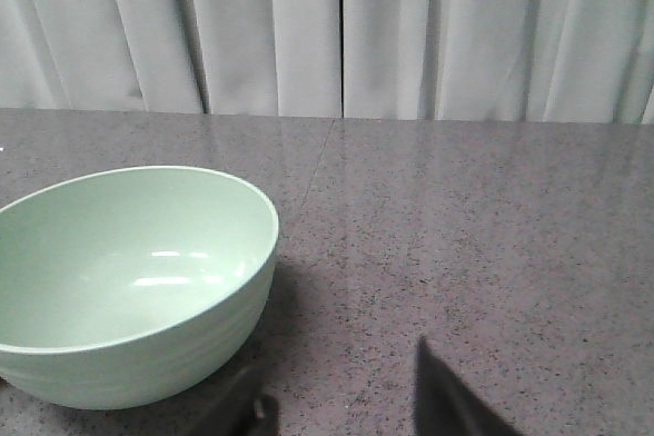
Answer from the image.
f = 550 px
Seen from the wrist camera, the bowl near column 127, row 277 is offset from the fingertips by 163 millimeters to the left.
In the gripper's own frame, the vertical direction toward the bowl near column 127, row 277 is down.
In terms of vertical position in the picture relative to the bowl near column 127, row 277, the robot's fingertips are further down.
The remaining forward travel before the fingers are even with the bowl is 291 millimeters.
